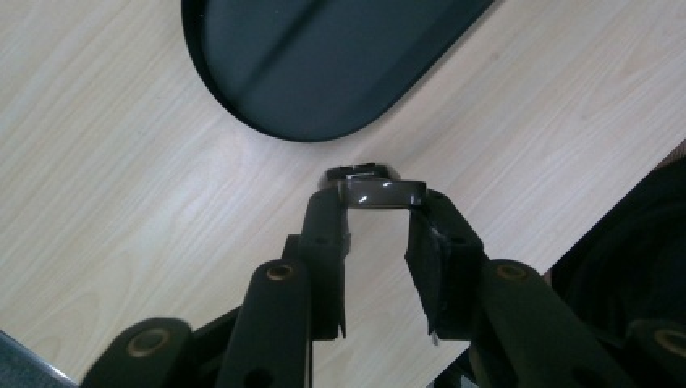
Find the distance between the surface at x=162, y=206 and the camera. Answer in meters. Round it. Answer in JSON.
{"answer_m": 0.26}
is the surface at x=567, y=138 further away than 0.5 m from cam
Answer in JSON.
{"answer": false}
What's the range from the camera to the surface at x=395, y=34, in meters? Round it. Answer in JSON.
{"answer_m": 0.25}
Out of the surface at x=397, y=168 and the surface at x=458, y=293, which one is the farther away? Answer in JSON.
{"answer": "surface at x=397, y=168"}
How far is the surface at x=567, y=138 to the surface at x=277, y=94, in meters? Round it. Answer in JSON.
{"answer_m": 0.22}
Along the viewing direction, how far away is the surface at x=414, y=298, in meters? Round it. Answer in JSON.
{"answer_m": 0.28}
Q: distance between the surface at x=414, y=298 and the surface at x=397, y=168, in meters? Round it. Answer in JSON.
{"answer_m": 0.10}
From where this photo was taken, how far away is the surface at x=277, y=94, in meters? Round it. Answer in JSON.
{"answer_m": 0.25}
